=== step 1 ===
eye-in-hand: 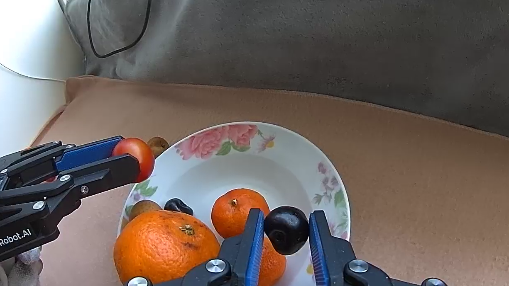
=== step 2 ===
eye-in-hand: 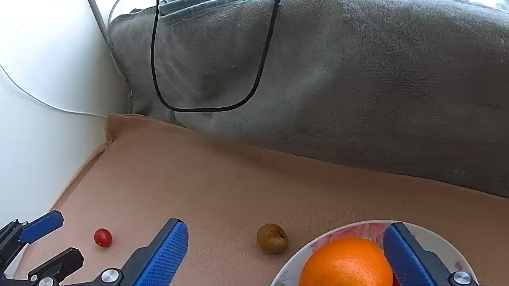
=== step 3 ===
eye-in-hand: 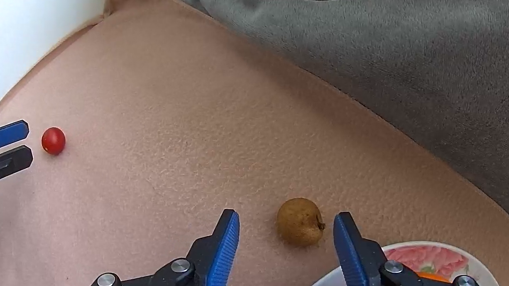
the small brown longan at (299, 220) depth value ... 5.5 inches
